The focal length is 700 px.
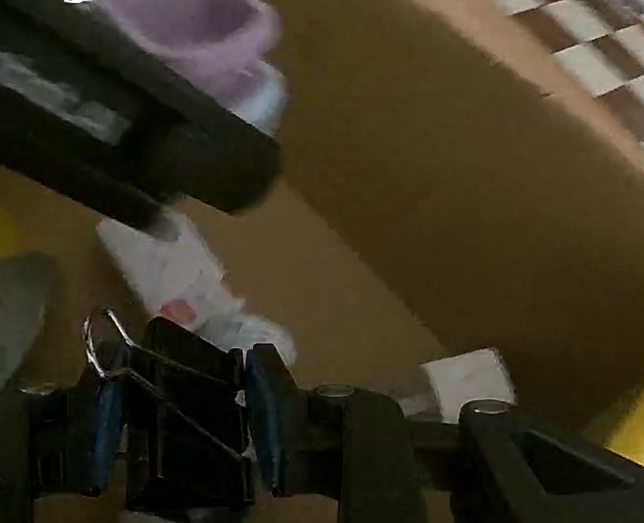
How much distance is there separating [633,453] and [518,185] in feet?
0.301

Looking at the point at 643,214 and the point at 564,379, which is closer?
the point at 643,214

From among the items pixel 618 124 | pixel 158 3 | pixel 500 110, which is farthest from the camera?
pixel 618 124

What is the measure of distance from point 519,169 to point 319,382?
99mm

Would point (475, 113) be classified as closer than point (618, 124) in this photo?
Yes

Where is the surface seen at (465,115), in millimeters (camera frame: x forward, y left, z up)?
(202, -43, 42)

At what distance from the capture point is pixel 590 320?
19.9 cm

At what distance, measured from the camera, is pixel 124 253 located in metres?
0.235

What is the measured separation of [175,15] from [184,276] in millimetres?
105

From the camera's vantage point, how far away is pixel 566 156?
182 millimetres

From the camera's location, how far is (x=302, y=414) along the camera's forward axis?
0.328ft

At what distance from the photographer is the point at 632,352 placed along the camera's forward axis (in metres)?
0.191

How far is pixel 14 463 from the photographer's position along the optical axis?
0.071 meters

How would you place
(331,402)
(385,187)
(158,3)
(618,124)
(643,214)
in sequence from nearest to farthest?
(331,402)
(158,3)
(643,214)
(385,187)
(618,124)

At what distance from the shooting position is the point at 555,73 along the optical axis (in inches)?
12.20

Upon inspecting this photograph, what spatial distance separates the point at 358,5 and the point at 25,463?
179mm

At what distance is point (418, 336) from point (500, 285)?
0.048m

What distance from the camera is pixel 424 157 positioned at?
0.223 m

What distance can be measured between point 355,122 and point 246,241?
0.207 feet

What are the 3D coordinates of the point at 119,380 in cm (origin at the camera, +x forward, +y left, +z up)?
(11.0, 3.2, -2.0)

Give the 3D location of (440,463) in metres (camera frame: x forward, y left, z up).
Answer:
(0.093, -0.017, -0.027)

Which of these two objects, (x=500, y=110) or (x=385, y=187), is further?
(x=385, y=187)

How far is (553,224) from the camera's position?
0.195 m
